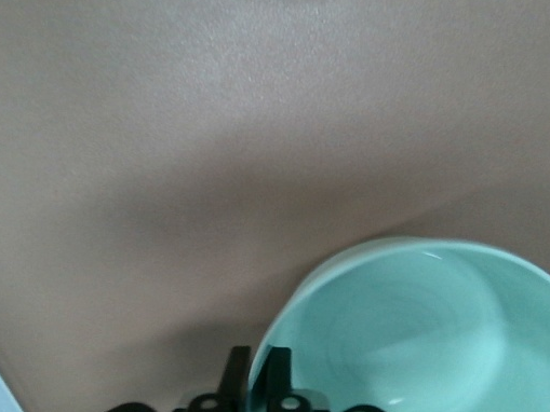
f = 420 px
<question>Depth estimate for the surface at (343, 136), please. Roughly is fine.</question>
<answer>16 cm</answer>
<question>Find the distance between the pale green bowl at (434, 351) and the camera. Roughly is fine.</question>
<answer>18 cm</answer>
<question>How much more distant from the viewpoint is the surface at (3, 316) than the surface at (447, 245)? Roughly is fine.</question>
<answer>3 cm</answer>
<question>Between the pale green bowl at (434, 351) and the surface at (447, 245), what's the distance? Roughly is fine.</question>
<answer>6 cm</answer>
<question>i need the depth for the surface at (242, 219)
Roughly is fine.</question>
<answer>17 cm</answer>
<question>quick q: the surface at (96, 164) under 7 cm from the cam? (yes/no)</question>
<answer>no</answer>
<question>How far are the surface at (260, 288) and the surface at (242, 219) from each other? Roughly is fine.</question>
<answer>3 cm</answer>
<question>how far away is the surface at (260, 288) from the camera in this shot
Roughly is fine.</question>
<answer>17 cm</answer>
